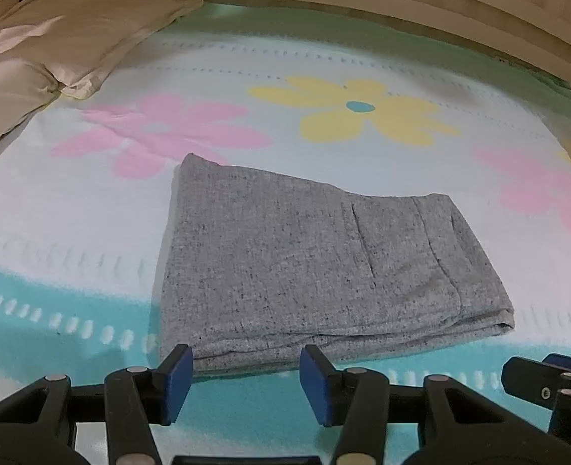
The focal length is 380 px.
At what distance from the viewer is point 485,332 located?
10.55 inches

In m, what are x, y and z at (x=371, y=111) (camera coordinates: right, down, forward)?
(0.142, -0.197, 0.571)

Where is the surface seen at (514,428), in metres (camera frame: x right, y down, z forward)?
(0.052, 0.041, 0.062)

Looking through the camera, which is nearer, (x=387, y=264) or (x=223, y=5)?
(x=387, y=264)

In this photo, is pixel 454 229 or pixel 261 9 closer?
pixel 454 229

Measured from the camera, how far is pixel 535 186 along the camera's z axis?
0.500 metres

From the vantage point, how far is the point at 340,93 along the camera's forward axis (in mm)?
604

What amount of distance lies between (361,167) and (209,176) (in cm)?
19.9

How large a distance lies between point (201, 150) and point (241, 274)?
0.790 ft

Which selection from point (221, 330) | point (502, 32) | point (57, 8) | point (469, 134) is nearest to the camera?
point (221, 330)

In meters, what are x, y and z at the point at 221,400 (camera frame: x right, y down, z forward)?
(-0.043, 0.116, 0.235)

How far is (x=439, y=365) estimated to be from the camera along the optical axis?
0.259m

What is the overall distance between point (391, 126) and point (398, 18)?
639 millimetres

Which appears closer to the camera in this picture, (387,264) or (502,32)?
(387,264)

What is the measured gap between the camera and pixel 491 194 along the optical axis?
18.03 inches

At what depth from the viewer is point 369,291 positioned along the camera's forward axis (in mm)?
248

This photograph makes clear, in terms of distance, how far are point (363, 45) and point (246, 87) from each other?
16.28 inches

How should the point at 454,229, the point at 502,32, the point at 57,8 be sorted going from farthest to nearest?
1. the point at 502,32
2. the point at 57,8
3. the point at 454,229

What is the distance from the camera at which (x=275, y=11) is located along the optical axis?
945 millimetres

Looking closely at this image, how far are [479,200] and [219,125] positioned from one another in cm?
36.5

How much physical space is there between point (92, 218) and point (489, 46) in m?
1.177

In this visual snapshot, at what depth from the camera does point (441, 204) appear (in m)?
0.334

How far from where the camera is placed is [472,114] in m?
0.640
